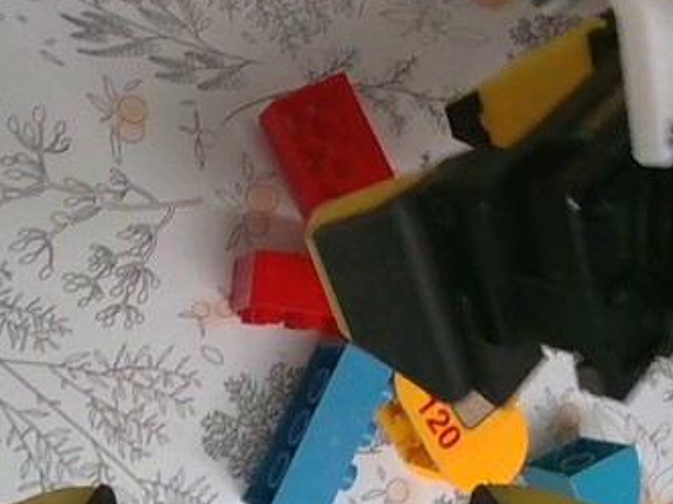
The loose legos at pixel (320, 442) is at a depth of 26.2 cm.
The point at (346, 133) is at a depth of 28.9 cm.
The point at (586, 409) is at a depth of 33.8 cm.
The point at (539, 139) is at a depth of 17.3 cm.
